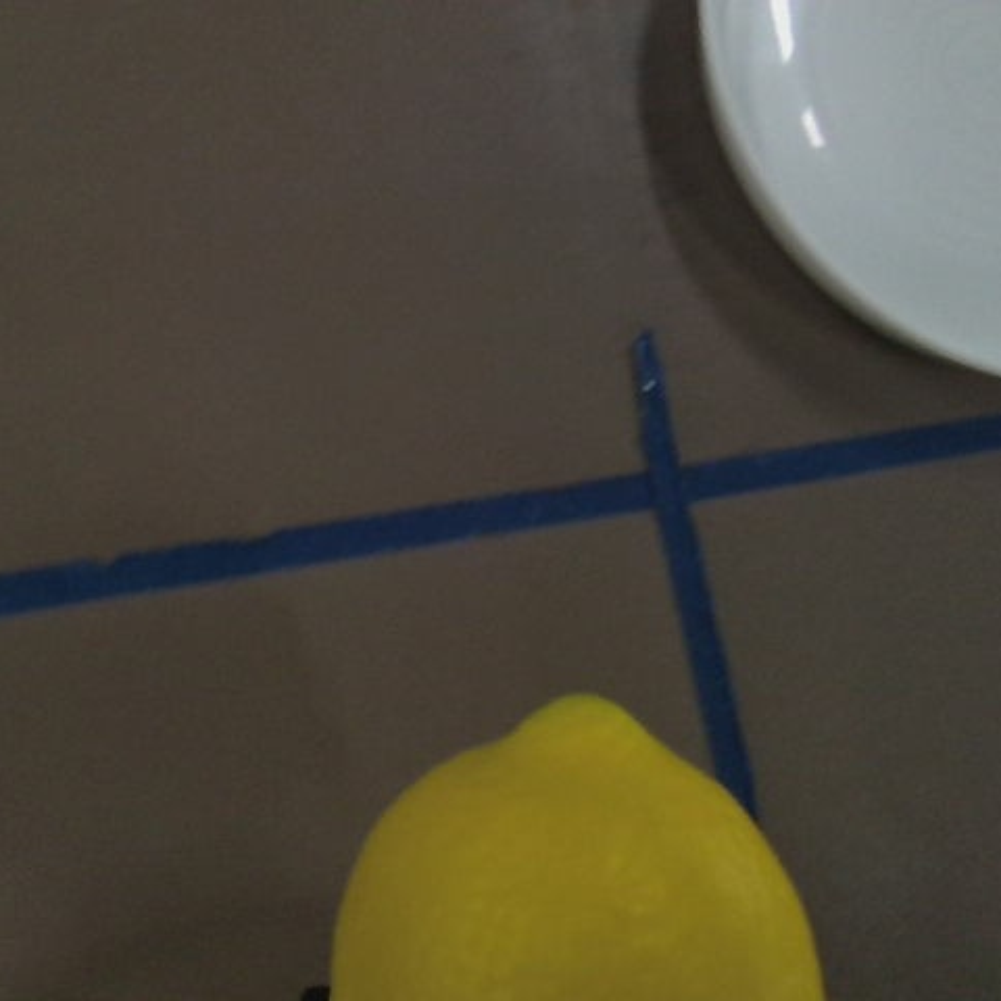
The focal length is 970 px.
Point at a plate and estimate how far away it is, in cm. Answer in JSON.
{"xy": [943, 155], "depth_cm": 28.0}
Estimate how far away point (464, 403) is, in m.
0.246
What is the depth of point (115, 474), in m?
0.229
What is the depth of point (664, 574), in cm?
25.2
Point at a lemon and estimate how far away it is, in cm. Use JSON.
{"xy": [562, 864], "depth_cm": 13.1}
